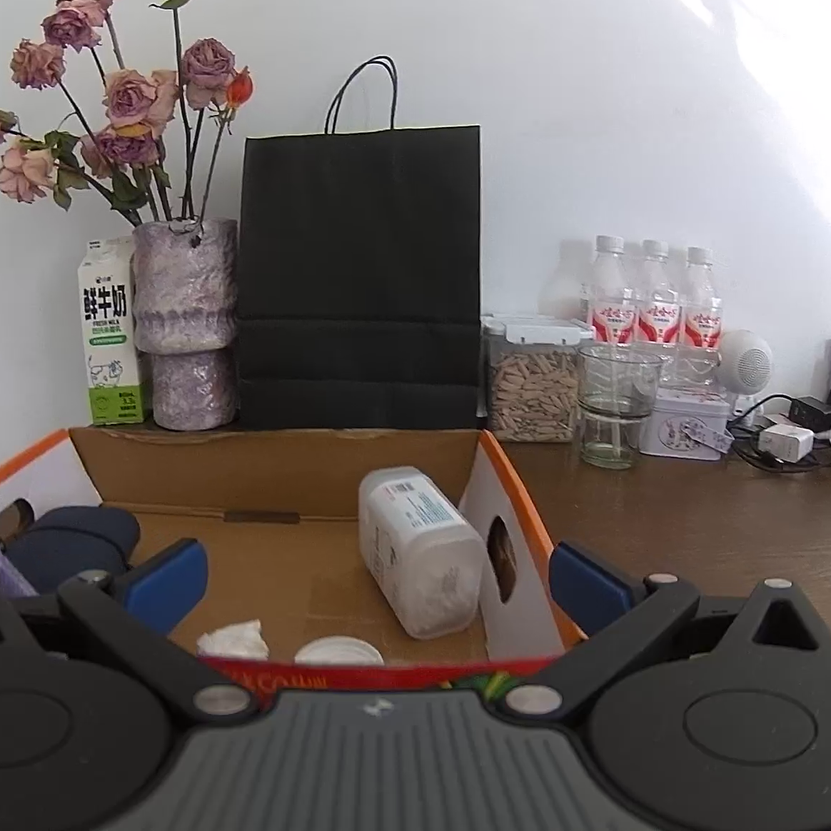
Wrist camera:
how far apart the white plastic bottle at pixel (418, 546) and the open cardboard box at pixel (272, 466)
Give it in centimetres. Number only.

16.4

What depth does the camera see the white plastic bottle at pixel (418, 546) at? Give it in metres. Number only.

0.252

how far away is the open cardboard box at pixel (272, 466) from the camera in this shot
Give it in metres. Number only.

0.382

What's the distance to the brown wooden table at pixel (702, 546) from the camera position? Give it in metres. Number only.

0.337

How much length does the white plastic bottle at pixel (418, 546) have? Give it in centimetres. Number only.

10.3

